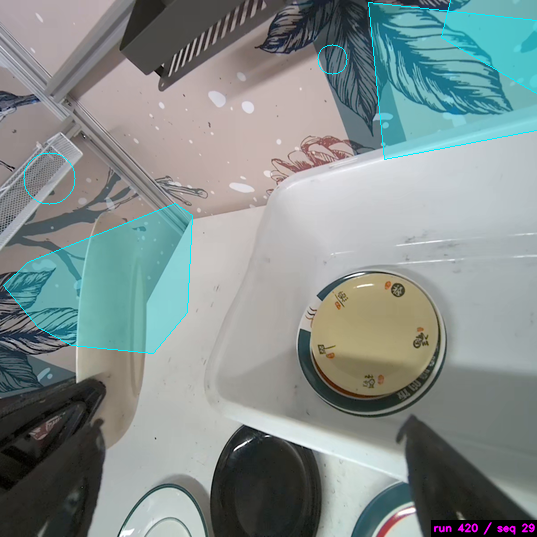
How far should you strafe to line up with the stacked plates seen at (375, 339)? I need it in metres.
Best guess: 0.154 m right.
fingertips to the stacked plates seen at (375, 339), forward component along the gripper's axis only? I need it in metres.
Still 0.235 m.
